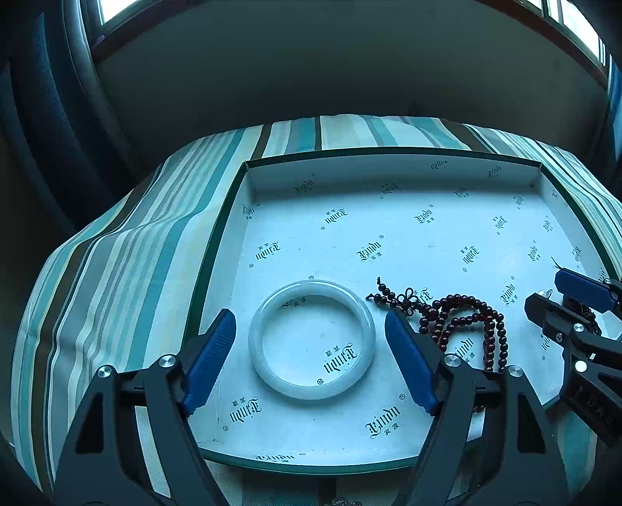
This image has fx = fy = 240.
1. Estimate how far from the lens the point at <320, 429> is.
9cm.
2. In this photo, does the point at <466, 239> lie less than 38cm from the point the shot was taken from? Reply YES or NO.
YES.
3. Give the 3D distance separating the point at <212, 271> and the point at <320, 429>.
11cm.
